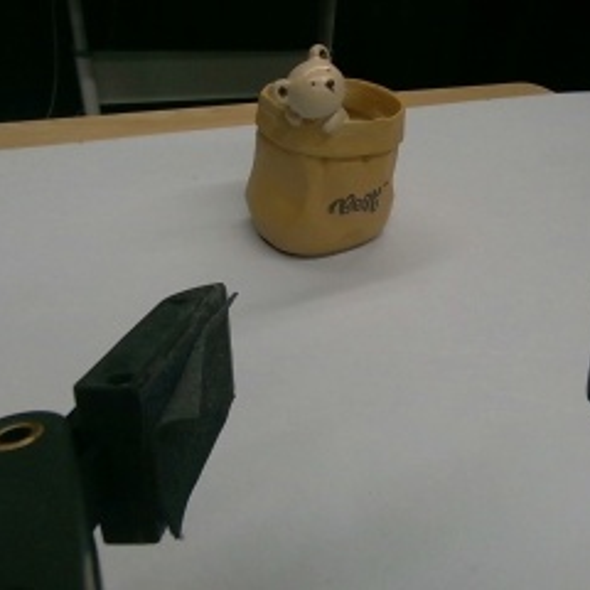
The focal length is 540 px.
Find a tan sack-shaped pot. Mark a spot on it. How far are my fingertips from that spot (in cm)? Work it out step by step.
Where the fingertips would meet: pixel (404, 330), depth ≈ 11.4 cm
Tan sack-shaped pot: pixel (325, 170), depth ≈ 26.9 cm
Ahead = object depth − fingertip depth = 26.9 − 11.4 = 15.5 cm
Right of the fingertips ≈ -2.7 cm
Down from the fingertips ≈ -7.0 cm
Distance = √(ahead² + right² + down²) = √(15.5² + (-2.7)² + (-7.0)²) = 17.2 cm
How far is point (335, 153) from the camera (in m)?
0.264
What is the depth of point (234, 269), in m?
0.283
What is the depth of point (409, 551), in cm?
17.4
